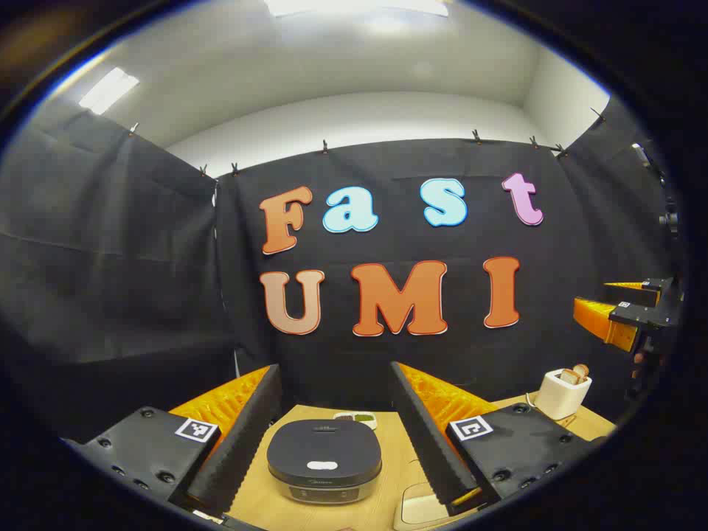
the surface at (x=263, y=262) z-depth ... 105.2 cm
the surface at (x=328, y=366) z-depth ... 92.1 cm
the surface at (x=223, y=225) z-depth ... 112.5 cm
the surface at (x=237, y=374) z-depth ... 99.9 cm
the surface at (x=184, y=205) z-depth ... 89.6 cm
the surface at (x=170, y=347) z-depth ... 64.6 cm
